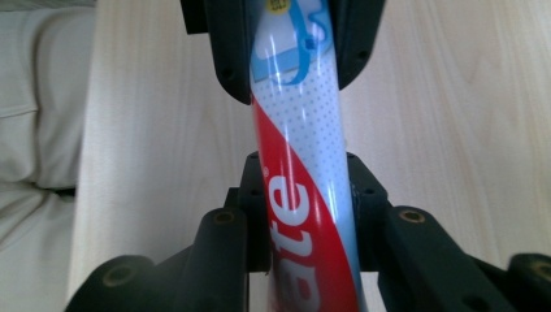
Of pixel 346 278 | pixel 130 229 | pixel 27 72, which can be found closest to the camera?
pixel 346 278

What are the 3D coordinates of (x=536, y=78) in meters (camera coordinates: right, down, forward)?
(0.169, -0.050, 0.182)

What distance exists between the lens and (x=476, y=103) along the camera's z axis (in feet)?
0.577

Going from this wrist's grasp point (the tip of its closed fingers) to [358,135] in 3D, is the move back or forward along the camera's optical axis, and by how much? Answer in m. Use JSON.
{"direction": "forward", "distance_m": 0.055}

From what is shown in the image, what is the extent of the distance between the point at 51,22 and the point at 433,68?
12.52 inches

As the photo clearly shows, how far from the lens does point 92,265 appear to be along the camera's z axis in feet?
0.481

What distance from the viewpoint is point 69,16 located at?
0.841 ft

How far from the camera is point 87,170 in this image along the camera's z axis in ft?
0.515

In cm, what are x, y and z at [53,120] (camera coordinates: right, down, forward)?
(-19.2, -3.1, 24.4)

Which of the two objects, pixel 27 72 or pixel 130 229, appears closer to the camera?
pixel 130 229

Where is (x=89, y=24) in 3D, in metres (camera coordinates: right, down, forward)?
(-0.170, -0.121, 0.257)

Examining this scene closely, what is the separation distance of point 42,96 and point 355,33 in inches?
11.22

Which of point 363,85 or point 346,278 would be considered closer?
point 346,278

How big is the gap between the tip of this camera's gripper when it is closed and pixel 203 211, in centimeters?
6.9

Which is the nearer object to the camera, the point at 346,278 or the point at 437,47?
the point at 346,278

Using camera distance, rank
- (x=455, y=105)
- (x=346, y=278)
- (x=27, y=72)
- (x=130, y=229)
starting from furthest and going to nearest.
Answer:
(x=27, y=72) > (x=455, y=105) > (x=130, y=229) > (x=346, y=278)

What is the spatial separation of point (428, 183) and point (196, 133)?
5.41 inches

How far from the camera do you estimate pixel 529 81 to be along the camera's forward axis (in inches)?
7.12

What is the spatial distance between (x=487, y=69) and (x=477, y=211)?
9.3 centimetres

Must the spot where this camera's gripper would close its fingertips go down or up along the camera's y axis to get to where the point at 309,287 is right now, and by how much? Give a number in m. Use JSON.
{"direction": "down", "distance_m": 0.018}

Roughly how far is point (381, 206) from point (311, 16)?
48 mm

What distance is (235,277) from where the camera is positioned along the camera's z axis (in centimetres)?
4.8

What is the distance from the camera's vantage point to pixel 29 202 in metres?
0.254

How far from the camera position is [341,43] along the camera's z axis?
0.062 metres

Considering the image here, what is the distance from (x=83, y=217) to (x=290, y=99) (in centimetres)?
15.1

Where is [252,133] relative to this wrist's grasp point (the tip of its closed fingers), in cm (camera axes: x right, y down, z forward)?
(-2.2, -2.0, 5.4)

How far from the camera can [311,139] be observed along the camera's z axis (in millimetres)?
53
